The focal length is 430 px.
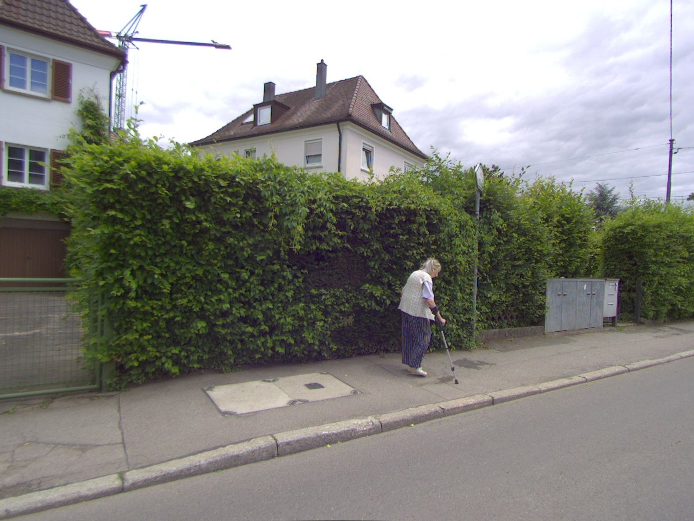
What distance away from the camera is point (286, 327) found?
5614mm

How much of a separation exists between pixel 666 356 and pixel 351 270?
590 cm

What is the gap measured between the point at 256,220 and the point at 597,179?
288ft

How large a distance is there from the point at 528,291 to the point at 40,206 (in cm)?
1444

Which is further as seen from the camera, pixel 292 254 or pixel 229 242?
pixel 292 254

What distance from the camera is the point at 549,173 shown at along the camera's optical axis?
10.2 m

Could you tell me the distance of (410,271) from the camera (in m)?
5.64

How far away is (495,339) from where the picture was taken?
25.1 feet

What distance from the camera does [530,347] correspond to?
7.25 metres

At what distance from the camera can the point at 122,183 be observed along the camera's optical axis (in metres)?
4.42

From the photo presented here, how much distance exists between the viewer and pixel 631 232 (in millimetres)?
11234

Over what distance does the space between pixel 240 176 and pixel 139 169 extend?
1044 mm

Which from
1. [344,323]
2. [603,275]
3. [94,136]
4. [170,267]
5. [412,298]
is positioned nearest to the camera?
[94,136]

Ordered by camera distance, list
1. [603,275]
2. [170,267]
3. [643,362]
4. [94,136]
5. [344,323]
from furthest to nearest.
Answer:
[603,275]
[643,362]
[344,323]
[170,267]
[94,136]

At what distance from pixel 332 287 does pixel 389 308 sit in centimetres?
105

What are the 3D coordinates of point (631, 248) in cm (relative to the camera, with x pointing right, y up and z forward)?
(746, 28, 1131)

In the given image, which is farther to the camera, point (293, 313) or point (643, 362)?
point (643, 362)

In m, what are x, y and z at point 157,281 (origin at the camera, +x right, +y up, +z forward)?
(-2.13, -0.22, 4.75)

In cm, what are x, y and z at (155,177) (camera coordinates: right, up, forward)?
(-205, 85, 455)

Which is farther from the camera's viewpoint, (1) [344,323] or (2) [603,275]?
(2) [603,275]

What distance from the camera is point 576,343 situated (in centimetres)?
789

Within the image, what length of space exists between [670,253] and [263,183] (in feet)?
39.6

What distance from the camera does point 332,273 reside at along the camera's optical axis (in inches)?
232
